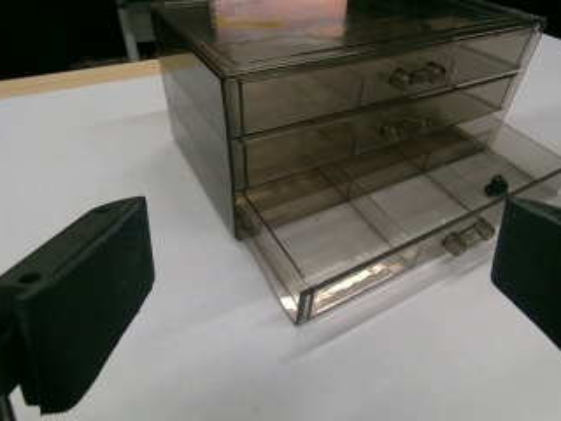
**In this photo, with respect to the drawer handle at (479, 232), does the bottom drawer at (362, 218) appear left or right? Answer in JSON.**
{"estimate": "left"}

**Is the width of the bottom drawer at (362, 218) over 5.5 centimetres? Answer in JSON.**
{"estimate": true}

